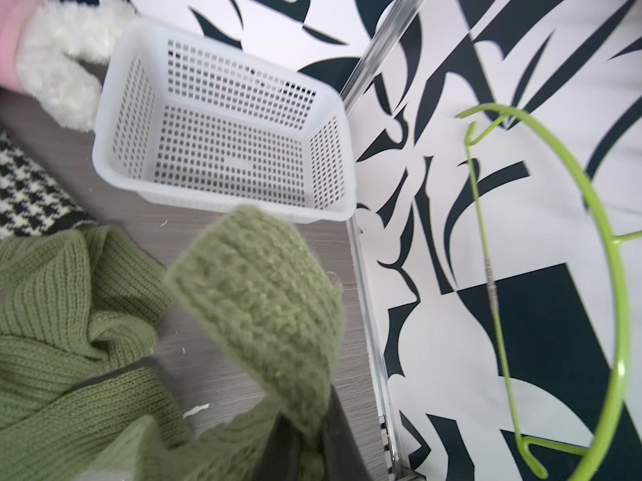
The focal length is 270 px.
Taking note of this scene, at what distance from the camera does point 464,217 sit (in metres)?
0.385

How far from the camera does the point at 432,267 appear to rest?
1.431 feet

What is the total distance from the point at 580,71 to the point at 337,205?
31.3 centimetres

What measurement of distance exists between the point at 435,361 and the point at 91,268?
0.503 m

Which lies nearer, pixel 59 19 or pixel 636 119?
pixel 636 119

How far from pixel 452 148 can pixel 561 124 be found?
13.4 centimetres

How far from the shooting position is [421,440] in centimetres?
44.9

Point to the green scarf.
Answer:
(258, 291)

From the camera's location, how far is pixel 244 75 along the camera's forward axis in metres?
0.452

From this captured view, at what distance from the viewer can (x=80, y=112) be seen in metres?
0.330

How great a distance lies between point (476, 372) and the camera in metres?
0.372

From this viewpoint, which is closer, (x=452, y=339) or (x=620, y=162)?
(x=620, y=162)

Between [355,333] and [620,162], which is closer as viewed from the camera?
[620,162]

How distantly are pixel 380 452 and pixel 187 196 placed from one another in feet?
1.073

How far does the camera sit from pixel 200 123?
0.479 meters

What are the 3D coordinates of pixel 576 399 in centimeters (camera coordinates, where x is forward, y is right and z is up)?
(27.5, 26.1, -15.1)

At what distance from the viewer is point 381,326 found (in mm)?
509

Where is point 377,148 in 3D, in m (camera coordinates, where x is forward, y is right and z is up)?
(0.544, 0.113, 0.174)
